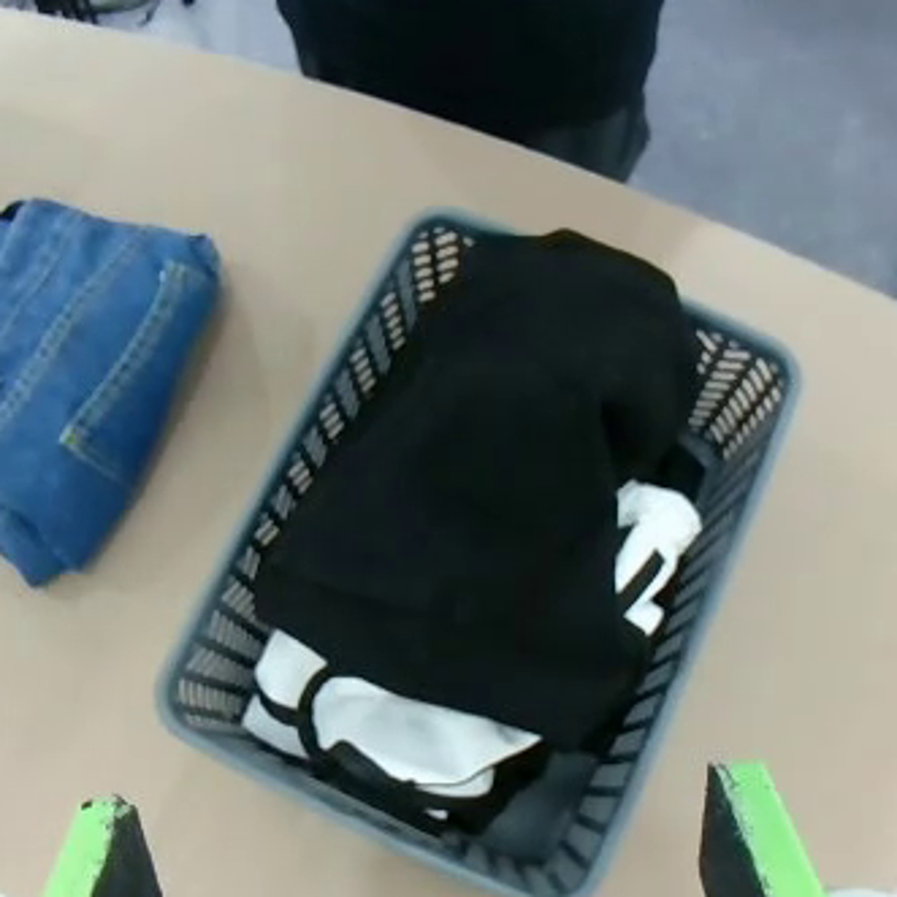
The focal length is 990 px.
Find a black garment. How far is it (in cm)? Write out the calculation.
Location: (445, 559)
Edge pixels: (419, 698), (599, 248)
Size in pixels = sqrt((599 - 419)^2 + (698 - 248)^2) = 485 px
Actual size ≈ 21.7 cm
Depth = focal length * actual size / size in pixels = 990 * 21.7 / 485 = 44.3 cm
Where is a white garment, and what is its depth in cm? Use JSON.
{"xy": [445, 749], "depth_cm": 43.9}
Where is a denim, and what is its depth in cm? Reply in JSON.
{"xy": [33, 407], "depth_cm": 53.5}
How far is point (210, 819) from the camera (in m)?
0.547
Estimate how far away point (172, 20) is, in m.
1.750
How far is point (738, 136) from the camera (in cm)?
168.2
